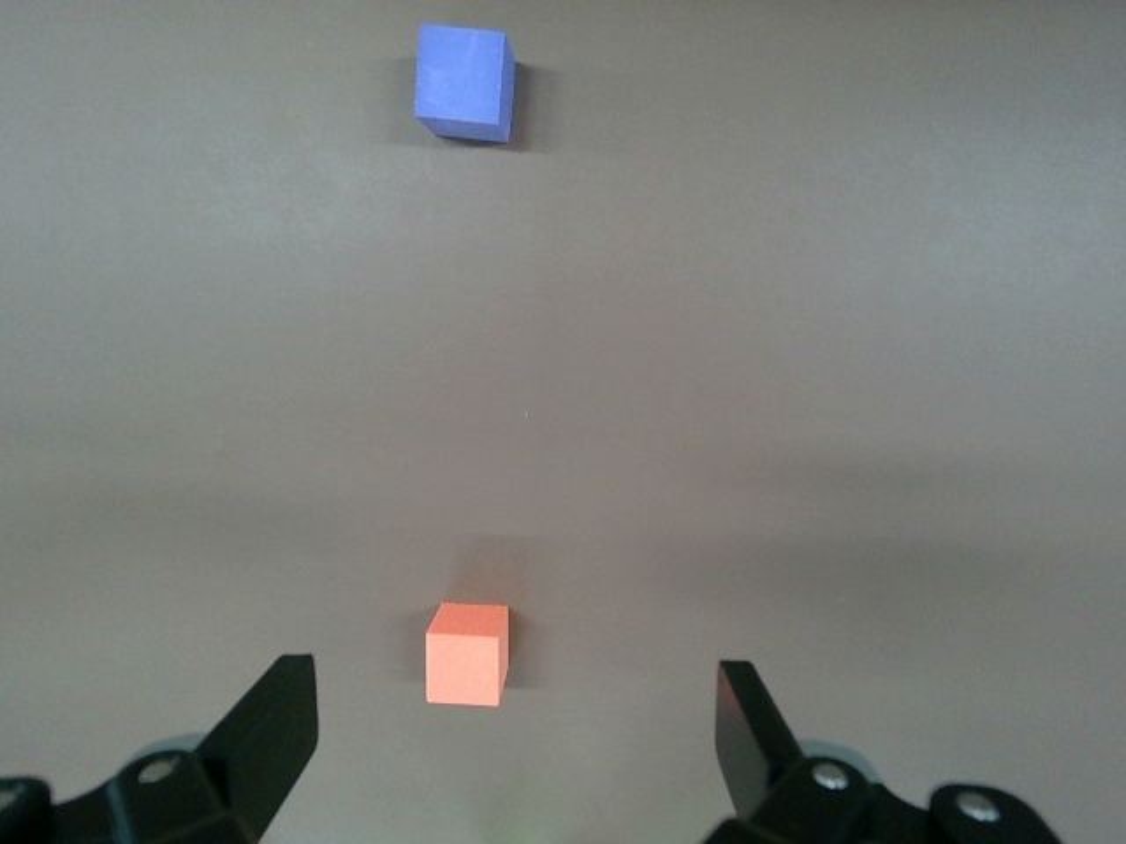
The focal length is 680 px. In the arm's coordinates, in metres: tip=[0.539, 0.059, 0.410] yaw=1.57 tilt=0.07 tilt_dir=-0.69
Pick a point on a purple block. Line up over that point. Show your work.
Purple block: pixel (467, 83)
Where the gripper would land: (572, 412)
Gap right in the picture ≈ -0.068 m
Gap up in the picture ≈ 0.238 m
Picture right, in the arm's axes = (cos(yaw), sin(yaw)) = (cos(1.57), sin(1.57)) = (0.001, 1.000)
Picture up, in the arm's axes = (-sin(yaw), cos(yaw)) = (-1.000, 0.001)
Move = gap right × picture right + gap up × picture up = -0.068 × (0.001, 1.000) + 0.238 × (-1.000, 0.001) = (-0.238, -0.068) m
New position = tip + move = (0.539, 0.059) + (-0.238, -0.068) = (0.301, -0.009) m
Length of the move = √((-0.238)² + (-0.068)²) = 0.248 m
Lined up to begin with (within 0.02 m)? 0.248 ≥ 0.02, so no
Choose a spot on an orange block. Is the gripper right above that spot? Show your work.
Orange block: pixel (467, 654)
Where the gripper would land: (572, 412)
Gap right in the picture ≈ -0.085 m
Gap up in the picture ≈ -0.192 m
Picture right, in the arm's axes = (cos(yaw), sin(yaw)) = (cos(1.57), sin(1.57)) = (0.001, 1.000)
Picture up, in the arm's axes = (-sin(yaw), cos(yaw)) = (-1.000, 0.001)
Move = gap right × picture right + gap up × picture up = -0.085 × (0.001, 1.000) + (-0.192) × (-1.000, 0.001) = (0.192, -0.085) m
New position = tip + move = (0.539, 0.059) + (0.192, -0.085) = (0.731, -0.026) m
Length of the move = √(0.192² + (-0.085)²) = 0.210 m
Lined up (within 0.02 m)? 0.210 ≥ 0.02, so no
